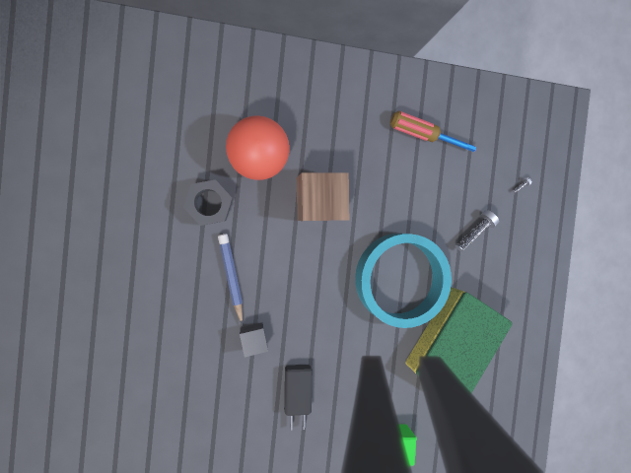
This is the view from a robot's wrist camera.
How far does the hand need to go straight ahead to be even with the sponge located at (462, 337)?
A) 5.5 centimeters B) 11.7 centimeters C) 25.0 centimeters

C) 25.0 centimeters

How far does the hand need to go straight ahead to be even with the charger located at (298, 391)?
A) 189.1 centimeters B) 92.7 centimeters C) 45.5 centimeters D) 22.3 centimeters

D) 22.3 centimeters

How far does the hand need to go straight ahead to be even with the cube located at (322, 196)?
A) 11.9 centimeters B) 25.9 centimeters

B) 25.9 centimeters

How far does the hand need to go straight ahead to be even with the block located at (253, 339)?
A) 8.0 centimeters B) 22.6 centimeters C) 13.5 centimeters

B) 22.6 centimeters

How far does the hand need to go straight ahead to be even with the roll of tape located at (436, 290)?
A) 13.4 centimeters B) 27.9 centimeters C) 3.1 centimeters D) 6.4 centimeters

B) 27.9 centimeters

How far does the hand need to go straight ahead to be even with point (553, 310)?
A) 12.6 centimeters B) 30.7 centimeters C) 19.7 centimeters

B) 30.7 centimeters

